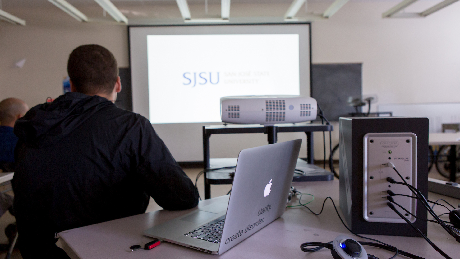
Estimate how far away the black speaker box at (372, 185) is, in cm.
71.8
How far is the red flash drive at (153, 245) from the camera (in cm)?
66.1
